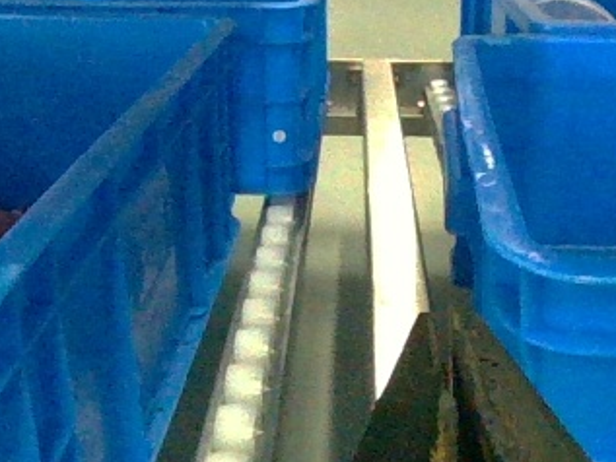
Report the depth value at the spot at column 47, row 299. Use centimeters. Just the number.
25.9

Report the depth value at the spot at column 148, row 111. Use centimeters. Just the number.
35.6

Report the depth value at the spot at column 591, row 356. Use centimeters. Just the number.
23.7

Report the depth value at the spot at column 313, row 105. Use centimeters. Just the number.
69.3

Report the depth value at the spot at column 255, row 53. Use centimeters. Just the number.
60.4

